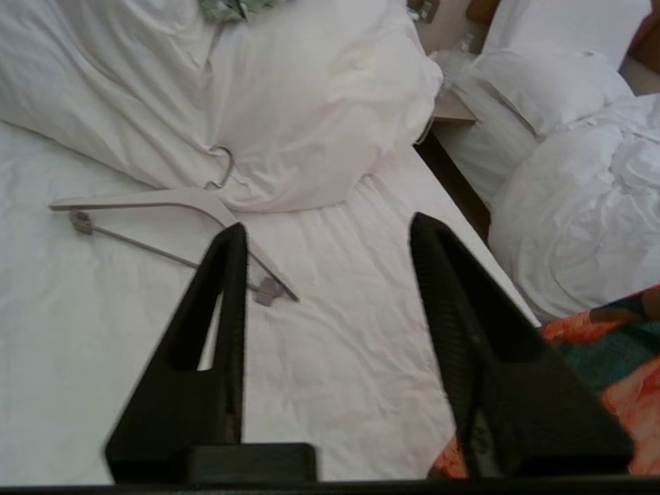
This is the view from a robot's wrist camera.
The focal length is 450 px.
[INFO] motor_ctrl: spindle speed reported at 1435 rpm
**Depth estimate for the big white pillow at [234, 96], please.**
77.2 cm

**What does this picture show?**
A clothes hanger lies on a white bed in front of two black gripper fingers, with another white bed nearby.

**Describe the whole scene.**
A gripper with two black fingers is held over a bed with white sheets, where a clothes hanger with a crossbar and clips lies against white pillows. Another bed with white bedding is at the upper right, across a narrow gap. Some colourful patterned fabric in orange and green shows at the lower right.

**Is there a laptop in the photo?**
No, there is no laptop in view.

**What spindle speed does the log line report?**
The log line reports a spindle speed of 1435 rpm.

